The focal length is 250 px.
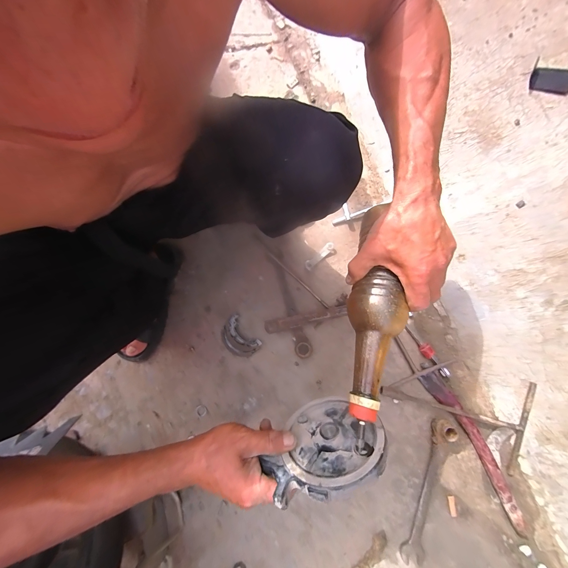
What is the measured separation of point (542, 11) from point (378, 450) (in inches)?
44.73

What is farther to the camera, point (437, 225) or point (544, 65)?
point (544, 65)

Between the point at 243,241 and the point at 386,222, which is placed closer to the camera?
the point at 386,222

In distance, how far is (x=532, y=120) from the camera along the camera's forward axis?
612mm

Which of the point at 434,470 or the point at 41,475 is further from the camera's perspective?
the point at 434,470

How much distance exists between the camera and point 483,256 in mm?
585

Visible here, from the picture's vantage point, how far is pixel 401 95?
27.8cm

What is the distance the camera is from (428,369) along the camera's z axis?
565 millimetres

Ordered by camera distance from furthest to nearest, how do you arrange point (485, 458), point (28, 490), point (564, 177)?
point (564, 177) → point (485, 458) → point (28, 490)

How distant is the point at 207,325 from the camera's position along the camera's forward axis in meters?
0.606

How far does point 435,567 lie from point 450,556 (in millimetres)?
39

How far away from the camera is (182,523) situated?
0.507 m

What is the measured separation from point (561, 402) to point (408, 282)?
20.43 inches

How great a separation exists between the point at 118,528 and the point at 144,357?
0.314 meters

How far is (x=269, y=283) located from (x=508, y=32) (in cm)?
91.6

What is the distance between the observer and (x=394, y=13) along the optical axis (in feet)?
0.877

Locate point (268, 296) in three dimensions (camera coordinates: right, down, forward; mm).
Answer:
(-38, 31, 620)

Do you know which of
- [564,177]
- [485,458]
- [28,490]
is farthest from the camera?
[564,177]

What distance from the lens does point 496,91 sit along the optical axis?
25.04 inches

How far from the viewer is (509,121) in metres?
0.623

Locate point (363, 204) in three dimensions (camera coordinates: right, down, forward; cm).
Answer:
(22.0, -21.9, 68.1)

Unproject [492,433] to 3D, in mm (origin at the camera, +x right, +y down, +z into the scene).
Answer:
(454, 327, 539)

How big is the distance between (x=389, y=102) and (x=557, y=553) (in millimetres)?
867
